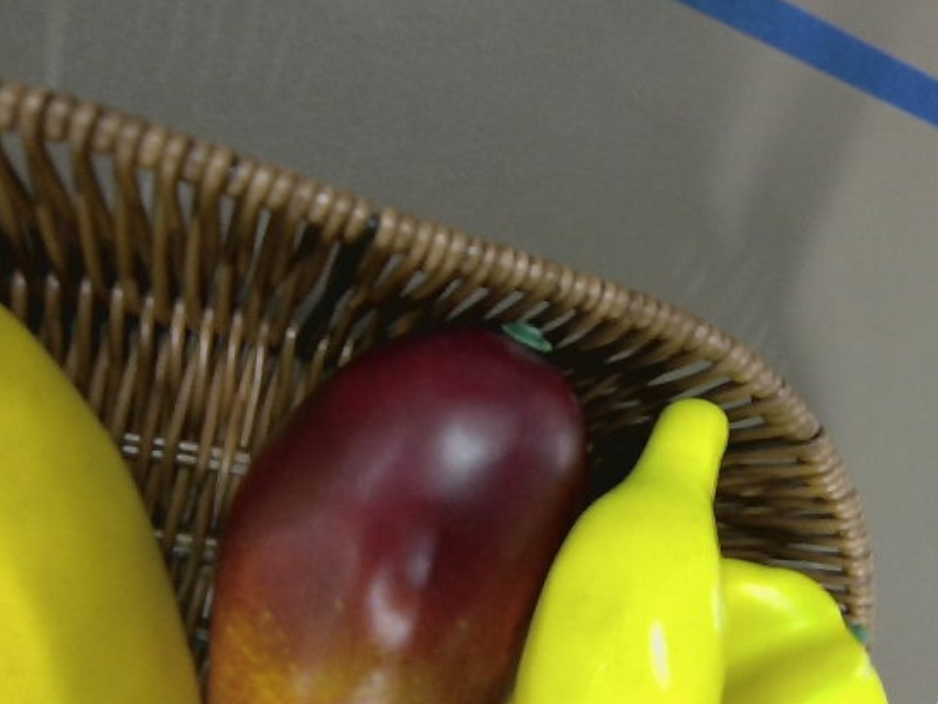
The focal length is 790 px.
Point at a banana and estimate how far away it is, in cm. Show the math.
Position in the image: (618, 689)
Endpoints: (543, 591), (720, 605)
Span in pixels = √((720 - 543)² + (605 - 591)²) = 178 px
Physical span ≈ 3.1 cm
Distance from the camera = focal length · physical span / span in pixels = 790 · 3.1 / 178 = 13.8 cm
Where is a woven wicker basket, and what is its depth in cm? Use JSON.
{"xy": [195, 280], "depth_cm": 16.7}
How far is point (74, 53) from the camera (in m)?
0.157
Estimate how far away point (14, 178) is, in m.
0.148
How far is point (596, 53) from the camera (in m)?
0.185
